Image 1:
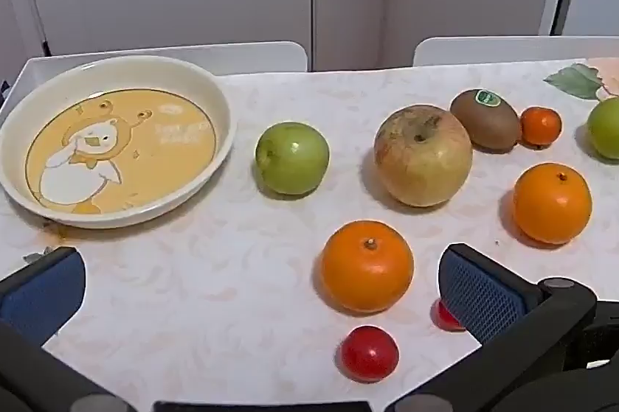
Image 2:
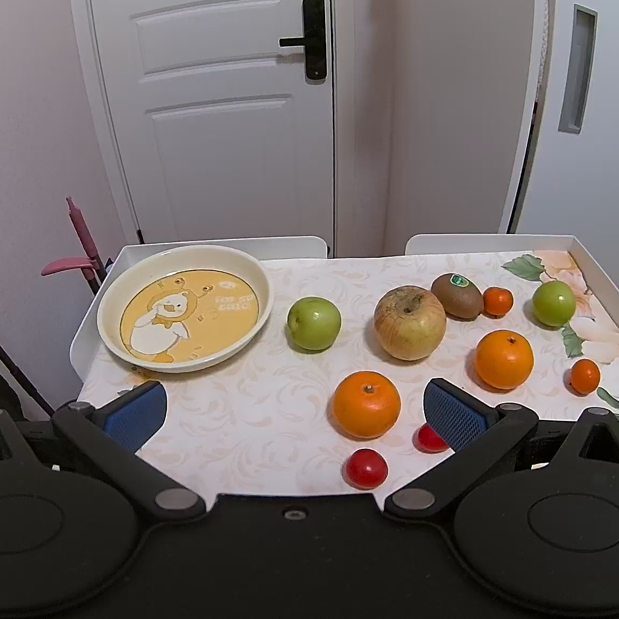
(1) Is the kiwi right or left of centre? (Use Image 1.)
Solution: Right
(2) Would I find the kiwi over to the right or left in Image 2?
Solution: Right
